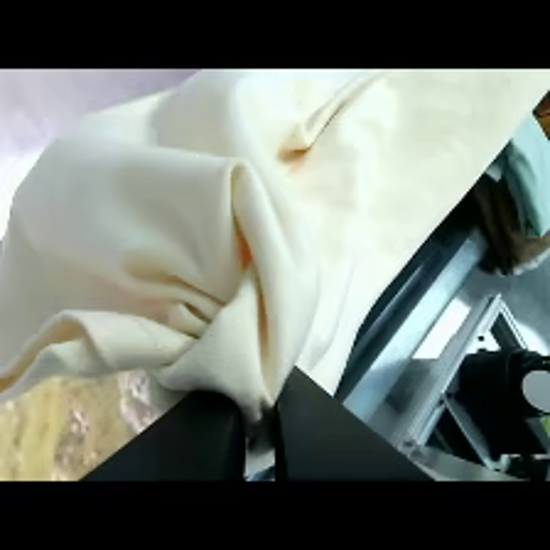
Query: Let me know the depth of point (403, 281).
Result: Roughly 81.2 centimetres from the viewpoint.
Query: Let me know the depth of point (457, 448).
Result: Roughly 79.3 centimetres from the viewpoint.
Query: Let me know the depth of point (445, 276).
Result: Roughly 87.1 centimetres from the viewpoint.
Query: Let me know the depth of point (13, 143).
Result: Roughly 50.5 centimetres from the viewpoint.
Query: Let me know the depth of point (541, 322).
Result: Roughly 102.7 centimetres from the viewpoint.
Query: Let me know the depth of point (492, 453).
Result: Roughly 80.3 centimetres from the viewpoint.
